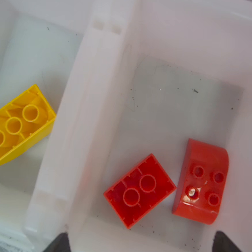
Check whether the surface at (77, 191) lies at a greater depth than the surface at (106, 216). Answer yes or no. -> No.
Could you estimate how far the surface at (8, 197) is from the camera? Report lengths in centimetres. -> 17.4cm.
Not the pixel distance, the real one: how far is the surface at (106, 216) from the surface at (185, 50)? Report lengths in centimetres. -> 14.5cm.
